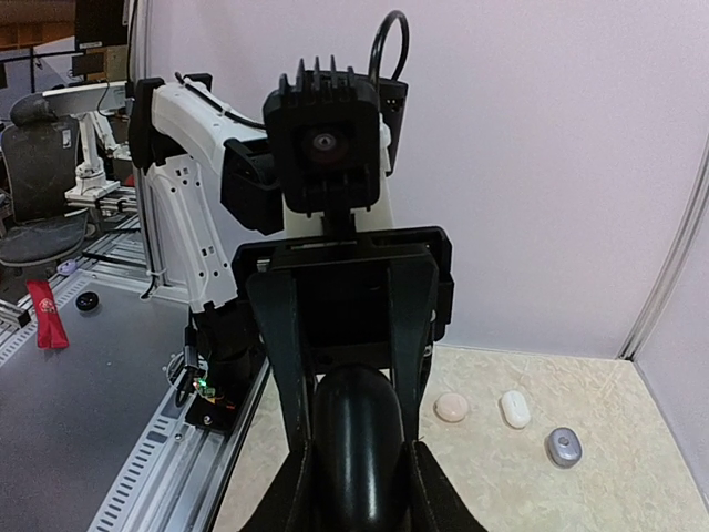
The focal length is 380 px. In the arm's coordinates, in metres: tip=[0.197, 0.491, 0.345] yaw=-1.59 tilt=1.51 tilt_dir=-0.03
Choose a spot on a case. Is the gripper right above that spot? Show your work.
Case: at (357, 432)
Spot straight below the gripper: (360, 459)
Gap right in the picture: about -0.003 m
Gap up in the picture: about -0.002 m
Picture right, in the arm's axes = (cos(yaw), sin(yaw)) = (cos(-1.59), sin(-1.59)) = (-0.019, -1.000)
Picture up, in the arm's axes = (-sin(yaw), cos(yaw)) = (1.000, -0.019)
Move = gap right * picture right + gap up * picture up = -0.003 * (-0.019, -1.000) + (-0.002) * (1.000, -0.019) = (-0.002, 0.003) m
New position = tip + move = (0.197, 0.491) + (-0.002, 0.003) = (0.195, 0.494) m
Length of the move = sqrt((-0.002)^2 + 0.003^2) = 0.004 m
Lined up (within 0.02 m)? 0.004 < 0.02, so yes
